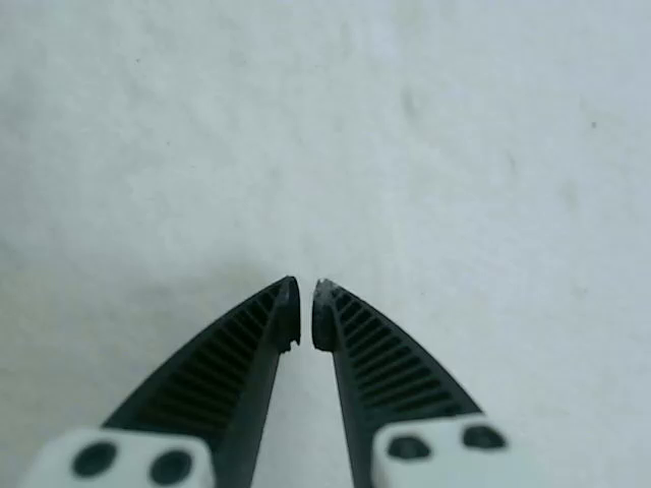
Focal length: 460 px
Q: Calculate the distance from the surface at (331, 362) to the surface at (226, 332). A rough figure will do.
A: 6 cm.
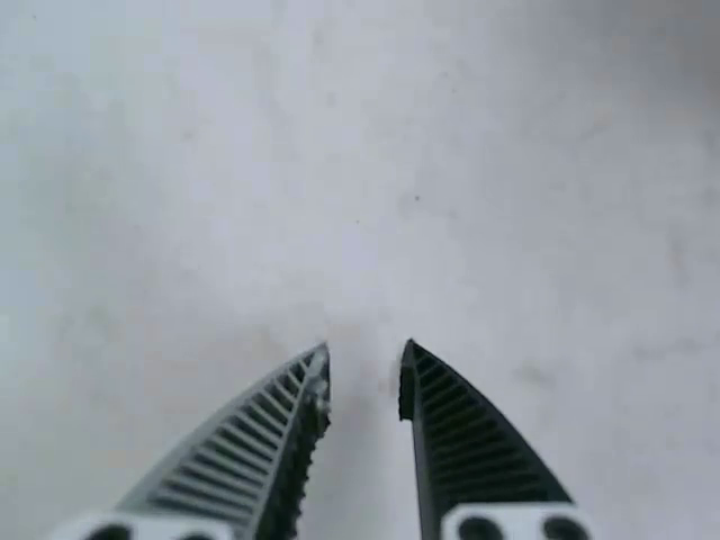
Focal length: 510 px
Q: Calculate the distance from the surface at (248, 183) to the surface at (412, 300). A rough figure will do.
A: 6 cm.
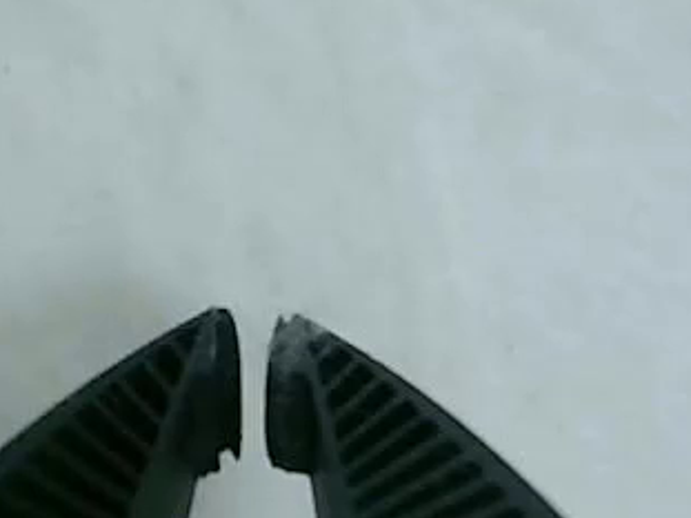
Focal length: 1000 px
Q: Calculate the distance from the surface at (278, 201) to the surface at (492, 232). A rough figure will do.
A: 4 cm.
